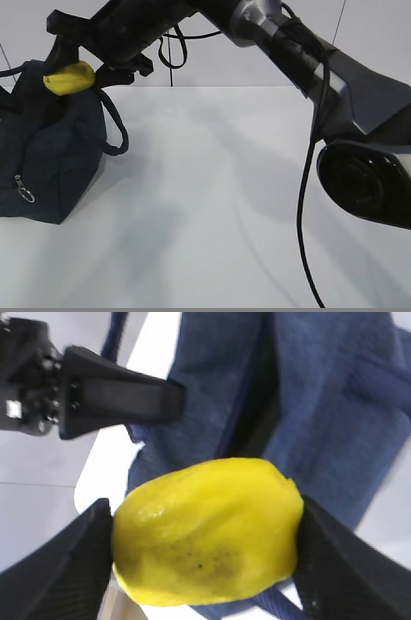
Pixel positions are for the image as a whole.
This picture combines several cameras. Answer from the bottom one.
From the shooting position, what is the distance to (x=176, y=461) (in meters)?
0.194

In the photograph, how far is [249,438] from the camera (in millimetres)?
206

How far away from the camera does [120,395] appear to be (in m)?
0.183

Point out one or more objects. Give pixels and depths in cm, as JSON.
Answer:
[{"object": "bag", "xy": [310, 396], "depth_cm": 17.3}, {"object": "lemon", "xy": [207, 532], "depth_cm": 10.1}]

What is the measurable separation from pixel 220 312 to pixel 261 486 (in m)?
0.106

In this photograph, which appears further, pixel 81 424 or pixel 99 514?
pixel 81 424

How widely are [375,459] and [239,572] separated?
0.128m

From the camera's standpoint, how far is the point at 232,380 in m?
0.185

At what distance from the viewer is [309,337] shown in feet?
0.547

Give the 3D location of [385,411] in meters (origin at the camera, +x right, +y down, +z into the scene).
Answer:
(0.097, -0.029, 0.186)

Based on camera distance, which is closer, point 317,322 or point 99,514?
point 99,514

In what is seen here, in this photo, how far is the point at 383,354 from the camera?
0.172m

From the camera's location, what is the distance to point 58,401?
0.592 feet

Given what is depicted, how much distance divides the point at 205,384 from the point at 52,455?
2.598 feet

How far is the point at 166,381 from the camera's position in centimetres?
18.5

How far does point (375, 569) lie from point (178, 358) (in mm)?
141

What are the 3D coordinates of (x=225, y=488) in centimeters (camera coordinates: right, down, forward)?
(0.6, 0.7, 10.4)

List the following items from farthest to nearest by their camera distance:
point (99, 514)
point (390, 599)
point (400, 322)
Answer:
1. point (400, 322)
2. point (99, 514)
3. point (390, 599)
